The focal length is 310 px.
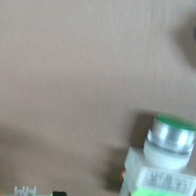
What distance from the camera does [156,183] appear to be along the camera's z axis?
191 millimetres

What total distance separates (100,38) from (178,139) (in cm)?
7.7

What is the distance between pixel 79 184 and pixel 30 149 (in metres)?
0.044

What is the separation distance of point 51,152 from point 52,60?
0.205 ft

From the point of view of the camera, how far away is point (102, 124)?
20.7cm

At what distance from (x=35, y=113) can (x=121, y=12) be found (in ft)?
0.272

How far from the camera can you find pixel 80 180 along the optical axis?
0.216m

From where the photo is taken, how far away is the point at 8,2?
6.99 inches

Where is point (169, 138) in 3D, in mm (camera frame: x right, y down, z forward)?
(41, 24, 191)

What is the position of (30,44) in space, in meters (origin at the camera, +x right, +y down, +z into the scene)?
(-0.042, -0.033, 0.186)

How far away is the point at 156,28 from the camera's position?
7.72 inches

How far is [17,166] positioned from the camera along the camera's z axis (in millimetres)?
206

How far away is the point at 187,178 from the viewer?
0.635 feet

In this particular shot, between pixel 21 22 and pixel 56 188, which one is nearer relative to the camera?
pixel 21 22

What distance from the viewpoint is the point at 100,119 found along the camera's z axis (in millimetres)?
206

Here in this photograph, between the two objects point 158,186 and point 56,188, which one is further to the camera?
point 56,188

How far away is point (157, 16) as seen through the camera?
0.194m

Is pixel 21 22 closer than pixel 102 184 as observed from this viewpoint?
Yes

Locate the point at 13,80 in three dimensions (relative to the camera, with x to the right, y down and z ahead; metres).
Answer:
(-0.054, -0.011, 0.190)

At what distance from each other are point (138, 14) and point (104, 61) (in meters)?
0.035

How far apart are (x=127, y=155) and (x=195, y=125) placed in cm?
4.9
